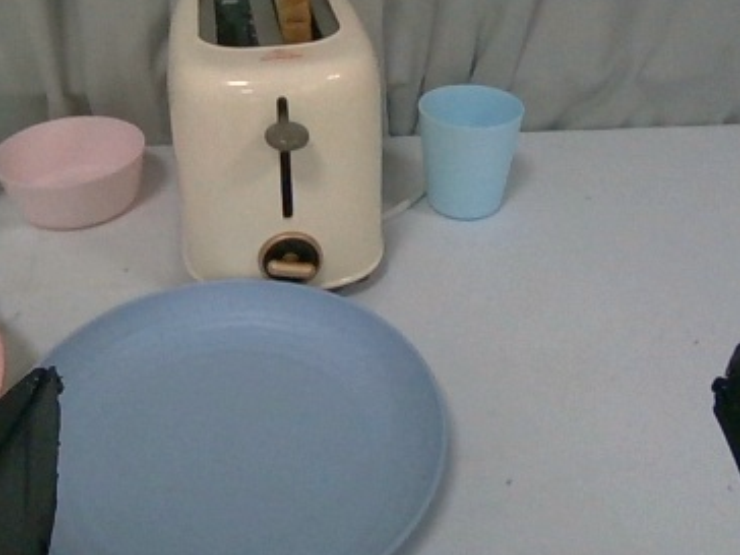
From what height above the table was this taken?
33.7 cm.
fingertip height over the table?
26.7 cm.
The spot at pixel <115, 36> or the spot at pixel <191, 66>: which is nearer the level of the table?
The spot at pixel <115, 36>.
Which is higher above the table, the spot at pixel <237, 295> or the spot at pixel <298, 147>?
The spot at pixel <298, 147>.
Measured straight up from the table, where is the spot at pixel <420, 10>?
12.7 cm.
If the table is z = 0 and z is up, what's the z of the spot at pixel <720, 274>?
0.0 cm.
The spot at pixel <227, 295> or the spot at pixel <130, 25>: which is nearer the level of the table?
The spot at pixel <227, 295>.
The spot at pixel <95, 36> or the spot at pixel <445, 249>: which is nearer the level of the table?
The spot at pixel <445, 249>.
